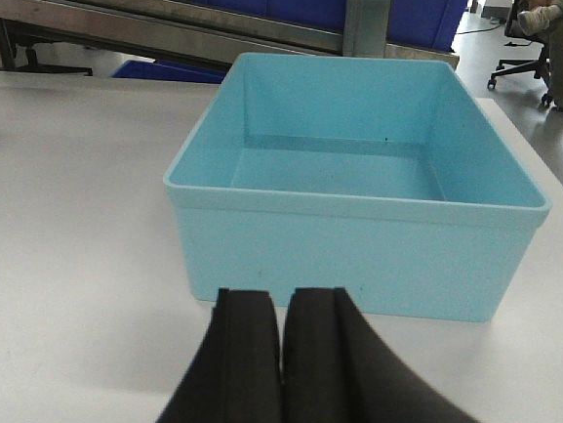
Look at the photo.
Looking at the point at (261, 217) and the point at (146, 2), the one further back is the point at (146, 2).
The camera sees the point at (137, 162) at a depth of 54.6 cm.
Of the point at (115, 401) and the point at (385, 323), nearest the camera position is the point at (115, 401).
